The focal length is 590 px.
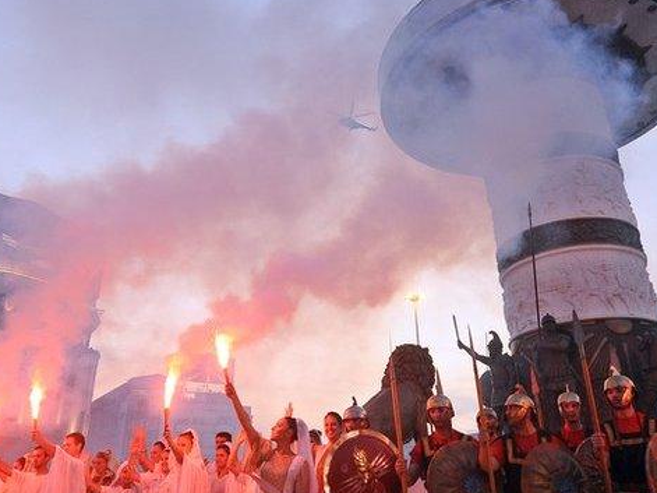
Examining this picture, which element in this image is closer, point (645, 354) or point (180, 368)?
point (180, 368)

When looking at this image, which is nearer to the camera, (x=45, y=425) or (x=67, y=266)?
(x=67, y=266)

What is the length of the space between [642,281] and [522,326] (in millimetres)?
3332

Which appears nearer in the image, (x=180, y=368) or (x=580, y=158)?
(x=180, y=368)

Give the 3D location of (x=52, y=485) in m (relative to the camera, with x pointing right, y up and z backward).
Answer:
(-3.47, -3.06, -8.43)

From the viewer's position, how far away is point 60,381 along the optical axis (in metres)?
51.3

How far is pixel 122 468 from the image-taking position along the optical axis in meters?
8.79

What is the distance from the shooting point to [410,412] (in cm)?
1400

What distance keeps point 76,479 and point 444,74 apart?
1528 cm

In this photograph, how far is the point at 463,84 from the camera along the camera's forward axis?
61.4 ft

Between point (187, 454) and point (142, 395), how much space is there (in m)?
74.1

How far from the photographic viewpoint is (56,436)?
4876cm

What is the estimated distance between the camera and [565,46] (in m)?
16.6

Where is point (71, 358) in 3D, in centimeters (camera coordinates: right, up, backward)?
(-2060, -905, -5313)

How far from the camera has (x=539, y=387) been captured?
12504mm

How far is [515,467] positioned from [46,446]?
20.5ft

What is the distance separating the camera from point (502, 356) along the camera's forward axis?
14.9 m

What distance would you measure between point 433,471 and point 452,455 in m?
0.25

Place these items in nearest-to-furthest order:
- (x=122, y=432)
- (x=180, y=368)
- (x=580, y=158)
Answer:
1. (x=180, y=368)
2. (x=580, y=158)
3. (x=122, y=432)

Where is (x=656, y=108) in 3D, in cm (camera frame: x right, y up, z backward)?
(1169, 492, -1929)

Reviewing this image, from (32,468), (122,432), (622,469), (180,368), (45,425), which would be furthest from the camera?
(122,432)

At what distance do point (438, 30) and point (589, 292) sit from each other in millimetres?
8961

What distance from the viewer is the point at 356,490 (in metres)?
6.19
